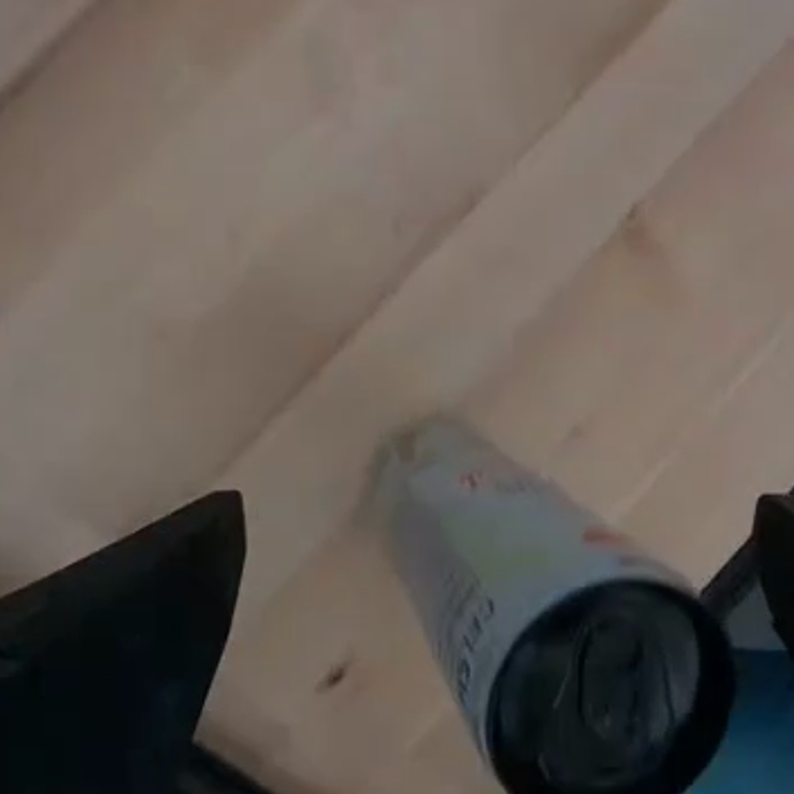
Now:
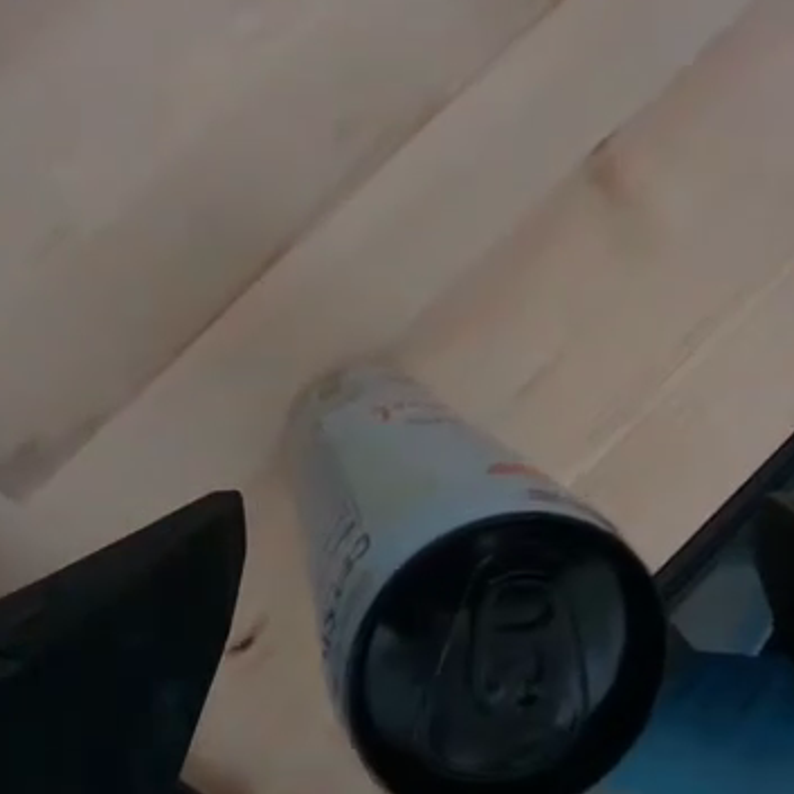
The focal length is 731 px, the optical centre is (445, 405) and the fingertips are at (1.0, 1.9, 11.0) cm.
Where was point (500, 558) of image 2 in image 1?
[599, 616]
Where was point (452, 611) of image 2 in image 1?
[564, 660]
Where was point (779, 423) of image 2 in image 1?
out of view
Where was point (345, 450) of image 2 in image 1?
[448, 520]
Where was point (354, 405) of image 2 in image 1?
[438, 469]
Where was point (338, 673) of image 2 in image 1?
[476, 715]
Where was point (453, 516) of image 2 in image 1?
[561, 583]
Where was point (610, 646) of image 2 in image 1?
[688, 682]
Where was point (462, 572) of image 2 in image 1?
[570, 629]
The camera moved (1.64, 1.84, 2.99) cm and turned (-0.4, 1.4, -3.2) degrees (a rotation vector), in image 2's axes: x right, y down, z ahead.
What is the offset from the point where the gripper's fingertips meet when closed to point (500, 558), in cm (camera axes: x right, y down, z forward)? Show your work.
Match in image 1: (599, 616)
Lens distortion: small
With the camera's turn undone = (599, 616) rotated by (0.4, -1.4, 3.2) degrees = (568, 617)
Parallax in x = 568 - 500 = 68 px
Pixels from centre = 568 - 445 = 123 px
Depth = (focal length * move right - pixels from centre * move ahead) / parallax = (731 * 1.64 - 123 * 2.99) / 68 = (1198.84 - 367.77) / 68 = 831.07 / 68 = 12.2 cm
Right of the camera = (x - centre x) * depth / focal length = (500 - 445) * 12.2 / 731 = 0.9 cm
Down from the camera = (y - centre y) * depth / focal length = (558 - 405) * 12.2 / 731 = 2.6 cm
Offset = (right, down, depth) - fingertips = (0.9, 2.6, 12.2) - (1.0, 1.9, 11.0) = (-0.1, 0.7, 1.2) cm
If I closed now, would that point be between the fingertips? maybe
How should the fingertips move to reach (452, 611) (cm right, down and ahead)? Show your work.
Match in image 1: (564, 660)
Lens distortion: small
With the camera's turn undone = (564, 660) rotated by (0.4, -1.4, 3.2) degrees = (531, 659)
Parallax in x = 531 - 452 = 79 px
Pixels from centre = 531 - 445 = 86 px
Depth = (focal length * move right - pixels from centre * move ahead) / parallax = (731 * 1.64 - 86 * 2.99) / 79 = (1198.84 - 257.14) / 79 = 941.7 / 79 = 11.9 cm
Right of the camera = (x - centre x) * depth / focal length = (452 - 445) * 11.9 / 731 = 0.1 cm
Down from the camera = (y - centre y) * depth / focal length = (611 - 405) * 11.9 / 731 = 3.4 cm
Offset = (right, down, depth) - fingertips = (0.1, 3.4, 11.9) - (1.0, 1.9, 11.0) = (-0.9, 1.5, 0.9) cm
If I closed now, would that point be between the fingertips? maybe
